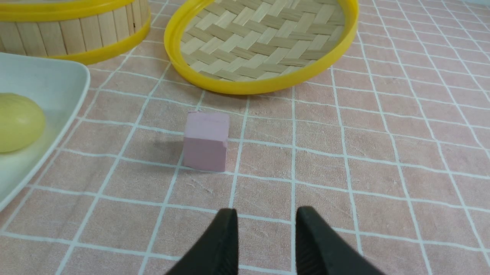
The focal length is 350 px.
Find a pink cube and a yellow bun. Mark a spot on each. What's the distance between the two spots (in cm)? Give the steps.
Pink cube: at (206, 125), depth ≈ 27.6 cm
Yellow bun: at (23, 119), depth ≈ 26.0 cm
Difference in the image plane ≈ 13.5 cm
Depth difference = 27.6 - 26.0 = 1.6 cm
Total distance = √(difference in the image plane² + depth difference²) = √(13.5² + 1.6²) = 13.6 cm
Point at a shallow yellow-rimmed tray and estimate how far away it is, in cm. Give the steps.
Position in the image: (249, 47)
Edges: (165, 47), (348, 47)
Size in pixels = 348 - 165 = 183 px
Physical size ≈ 20.3 cm
Depth = focal length · physical size / size in pixels = 350 · 20.3 / 183 = 38.8 cm
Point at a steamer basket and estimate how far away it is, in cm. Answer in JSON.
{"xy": [82, 31], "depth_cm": 35.9}
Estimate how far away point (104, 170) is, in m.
0.277
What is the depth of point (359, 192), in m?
0.288
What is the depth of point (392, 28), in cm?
55.0
